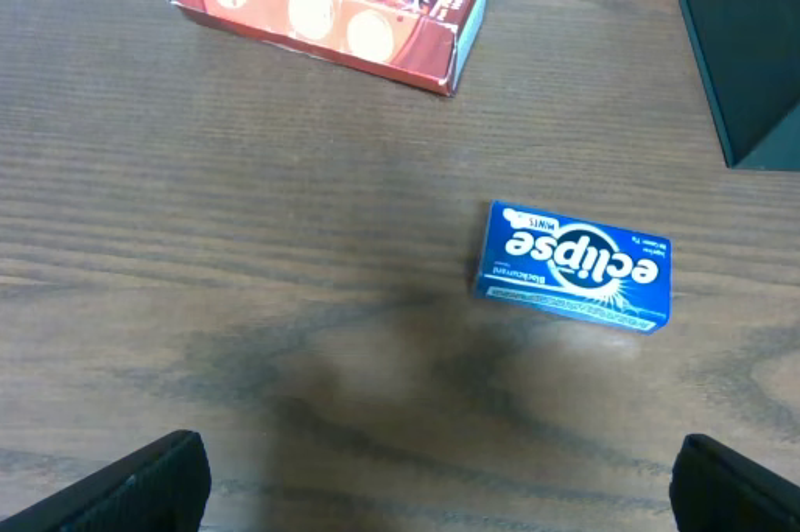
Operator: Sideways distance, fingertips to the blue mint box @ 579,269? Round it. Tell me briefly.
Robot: 6 cm right or so.
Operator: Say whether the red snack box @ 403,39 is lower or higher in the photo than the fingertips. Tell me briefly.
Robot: In the photo, the red snack box @ 403,39 appears higher than the fingertips.
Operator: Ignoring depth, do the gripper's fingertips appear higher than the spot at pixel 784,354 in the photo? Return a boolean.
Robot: False.
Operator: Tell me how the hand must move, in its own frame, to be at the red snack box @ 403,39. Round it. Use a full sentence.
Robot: 1 cm left, 7 cm up and 18 cm forward to get there.
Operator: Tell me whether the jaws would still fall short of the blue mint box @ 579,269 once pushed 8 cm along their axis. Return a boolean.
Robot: True
